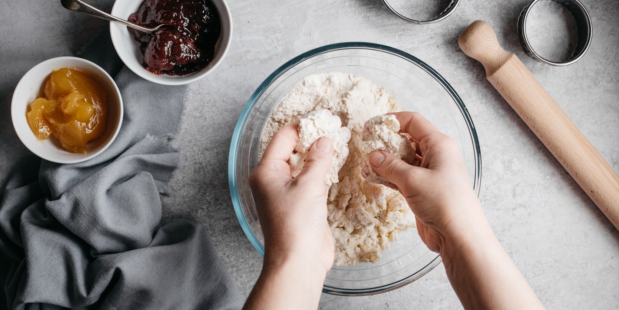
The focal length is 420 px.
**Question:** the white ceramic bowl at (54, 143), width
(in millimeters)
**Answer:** 104

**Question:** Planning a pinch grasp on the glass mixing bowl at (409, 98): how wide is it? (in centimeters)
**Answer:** 25.8

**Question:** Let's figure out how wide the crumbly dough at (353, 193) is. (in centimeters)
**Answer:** 14.2

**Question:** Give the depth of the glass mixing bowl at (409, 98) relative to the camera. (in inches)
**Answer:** 17.7

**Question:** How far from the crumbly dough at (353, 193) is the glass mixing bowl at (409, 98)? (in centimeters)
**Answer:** 12.7

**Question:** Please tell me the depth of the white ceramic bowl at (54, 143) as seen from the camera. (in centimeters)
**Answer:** 39.7

